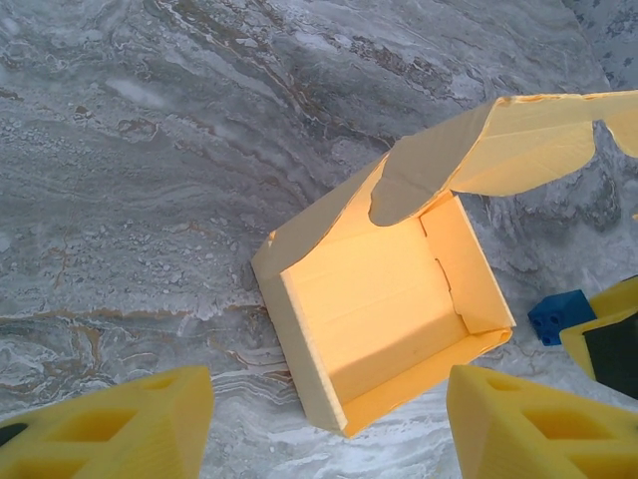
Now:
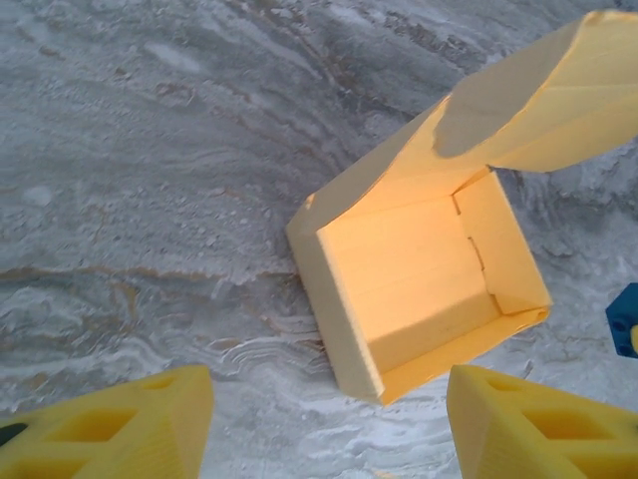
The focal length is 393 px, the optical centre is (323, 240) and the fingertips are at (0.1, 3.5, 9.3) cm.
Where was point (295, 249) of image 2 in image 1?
[260, 284]
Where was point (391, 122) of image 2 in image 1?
[358, 147]
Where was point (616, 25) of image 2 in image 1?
[528, 104]
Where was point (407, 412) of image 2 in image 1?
[376, 437]
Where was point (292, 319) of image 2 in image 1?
[259, 352]
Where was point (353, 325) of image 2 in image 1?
[315, 360]
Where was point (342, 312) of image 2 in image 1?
[304, 347]
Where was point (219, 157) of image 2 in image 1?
[184, 192]
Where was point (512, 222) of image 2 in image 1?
[475, 243]
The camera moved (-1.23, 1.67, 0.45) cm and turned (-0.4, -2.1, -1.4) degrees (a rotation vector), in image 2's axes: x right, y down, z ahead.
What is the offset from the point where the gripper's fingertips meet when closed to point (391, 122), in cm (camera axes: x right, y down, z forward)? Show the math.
Same point in image 1: (358, 147)
Lens distortion: small
Corrected for the turn = (358, 147) rotated by (0.4, 2.1, 1.4) degrees = (375, 145)
Disparity in y = 145 - 122 = 23 px
Pixels from centre = 145 - 240 = -95 px
Depth = (focal length × move down - pixels from centre × move ahead) / disparity = (393 × 1.67 - (-95) × 0.45) / 23 = (656.31 - (-42.75)) / 23 = 699.06 / 23 = 30.4 cm
Right of the camera = (x - centre x) × depth / focal length = (391 - 323) × 30.4 / 393 = 5.3 cm
Down from the camera = (y - centre y) × depth / focal length = (122 - 240) × 30.4 / 393 = -9.1 cm
Offset = (right, down, depth) - fingertips = (5.3, -9.1, 30.4) - (0.1, 3.5, 9.3) = (5.2, -12.6, 21.1) cm
Would closing now pinch that exact spot? no
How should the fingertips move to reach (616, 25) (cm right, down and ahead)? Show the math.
Same point in image 1: (528, 104)
Lens distortion: small
Corrected for the turn = (528, 104) rotated by (0.4, 2.1, 1.4) degrees = (551, 103)
Disparity in y = 103 - 25 = 78 px
Pixels from centre = 103 - 240 = -137 px
Depth = (focal length × move down - pixels from centre × move ahead) / disparity = (393 × 1.67 - (-137) × 0.45) / 78 = (656.31 - (-61.65)) / 78 = 717.96 / 78 = 9.2 cm
Right of the camera = (x - centre x) × depth / focal length = (616 - 323) × 9.2 / 393 = 6.9 cm
Down from the camera = (y - centre y) × depth / focal length = (25 - 240) × 9.2 / 393 = -5.0 cm
Offset = (right, down, depth) - fingertips = (6.9, -5.0, 9.2) - (0.1, 3.5, 9.3) = (6.8, -8.5, -0.1) cm
Would closing now pinch that exact spot? no
